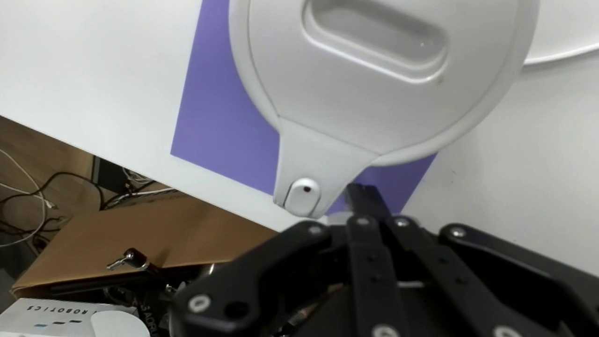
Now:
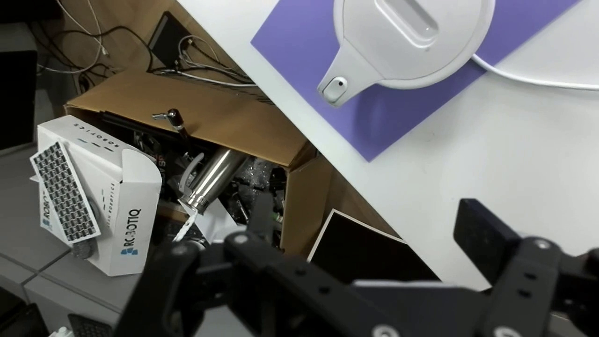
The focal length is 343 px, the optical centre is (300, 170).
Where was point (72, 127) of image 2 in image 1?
[26, 313]
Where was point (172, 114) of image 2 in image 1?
[129, 256]
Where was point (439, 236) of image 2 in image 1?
hidden
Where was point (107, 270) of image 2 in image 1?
out of view
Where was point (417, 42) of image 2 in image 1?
[416, 74]
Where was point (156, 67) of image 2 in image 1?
[108, 198]
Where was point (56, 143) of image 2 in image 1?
out of view
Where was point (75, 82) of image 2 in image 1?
[31, 247]
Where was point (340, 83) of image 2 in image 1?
[307, 188]
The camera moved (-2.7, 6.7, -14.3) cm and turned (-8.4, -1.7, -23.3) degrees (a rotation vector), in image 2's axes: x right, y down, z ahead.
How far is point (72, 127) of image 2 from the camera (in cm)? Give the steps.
Match in image 1: (26, 313)
Lens distortion: small
With the camera's turn undone = (26, 313) rotated by (8.4, 1.7, 23.3) degrees = (26, 146)
Shift in x = 26 - 72 = -46 px
Pixels from centre = 26 - 300 = -274 px
Depth = (focal length * move right - pixels from centre * move ahead) / shift = (343 * (-2.7) - (-274) * (-14.3)) / (-46) = (-926.1 - 3918.2) / (-46) = -4844.3 / (-46) = 105.3 cm
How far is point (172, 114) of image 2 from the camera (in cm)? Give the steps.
Match in image 1: (129, 256)
Lens distortion: small
With the camera's turn undone = (129, 256) rotated by (8.4, 1.7, 23.3) degrees = (134, 135)
Shift in x = 134 - 172 = -38 px
Pixels from centre = 134 - 300 = -166 px
Depth = (focal length * move right - pixels from centre * move ahead) / shift = (343 * (-2.7) - (-166) * (-14.3)) / (-38) = (-926.1 - 2373.8) / (-38) = -3299.9 / (-38) = 86.8 cm
